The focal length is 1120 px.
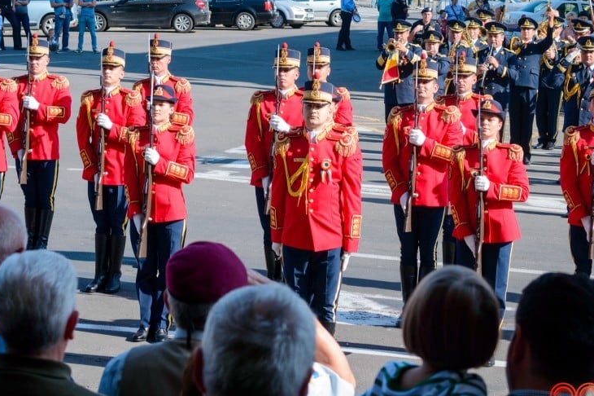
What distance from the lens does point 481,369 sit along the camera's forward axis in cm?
778

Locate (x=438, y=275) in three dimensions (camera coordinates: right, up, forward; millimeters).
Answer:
(428, -234, 3369)

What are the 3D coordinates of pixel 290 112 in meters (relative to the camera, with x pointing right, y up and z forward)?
(-0.06, 0.75, 9.77)

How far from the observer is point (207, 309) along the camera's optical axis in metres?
3.68

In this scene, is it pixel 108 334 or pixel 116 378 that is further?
pixel 108 334

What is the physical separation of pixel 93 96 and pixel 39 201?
1.23 metres

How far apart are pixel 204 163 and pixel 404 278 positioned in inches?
272

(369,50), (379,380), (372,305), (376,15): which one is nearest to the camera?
(379,380)

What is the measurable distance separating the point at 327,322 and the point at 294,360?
195 inches

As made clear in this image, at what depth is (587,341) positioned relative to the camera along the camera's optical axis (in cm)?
315

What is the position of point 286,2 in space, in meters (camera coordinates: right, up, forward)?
(-0.38, 6.73, 38.37)

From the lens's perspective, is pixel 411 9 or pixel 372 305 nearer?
pixel 372 305

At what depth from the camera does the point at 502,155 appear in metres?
8.10

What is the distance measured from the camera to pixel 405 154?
882 centimetres

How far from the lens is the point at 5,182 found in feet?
44.7

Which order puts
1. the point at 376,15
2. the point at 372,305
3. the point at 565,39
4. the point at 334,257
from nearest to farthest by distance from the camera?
the point at 334,257
the point at 372,305
the point at 565,39
the point at 376,15

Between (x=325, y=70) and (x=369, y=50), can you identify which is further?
(x=369, y=50)

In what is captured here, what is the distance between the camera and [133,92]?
32.0ft

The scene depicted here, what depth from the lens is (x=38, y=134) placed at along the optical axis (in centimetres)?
1027

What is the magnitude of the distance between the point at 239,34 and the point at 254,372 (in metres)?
33.6

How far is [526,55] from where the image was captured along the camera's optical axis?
16646mm

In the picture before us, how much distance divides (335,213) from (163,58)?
10.1 feet

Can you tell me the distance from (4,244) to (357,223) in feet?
13.3
